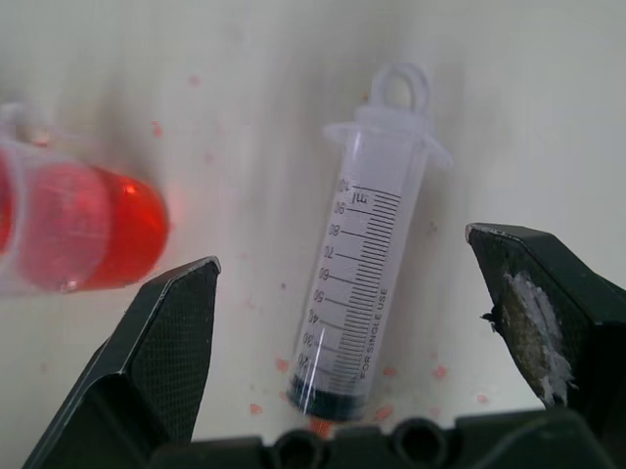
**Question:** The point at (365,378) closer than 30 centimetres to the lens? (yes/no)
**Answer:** Yes.

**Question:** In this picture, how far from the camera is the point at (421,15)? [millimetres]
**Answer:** About 158 millimetres.

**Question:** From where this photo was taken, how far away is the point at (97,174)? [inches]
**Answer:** About 6.3 inches.

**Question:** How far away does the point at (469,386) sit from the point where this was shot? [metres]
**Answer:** About 0.151 metres.

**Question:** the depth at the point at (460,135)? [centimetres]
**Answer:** About 14.9 centimetres.

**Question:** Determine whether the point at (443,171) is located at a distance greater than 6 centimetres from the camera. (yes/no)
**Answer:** Yes.

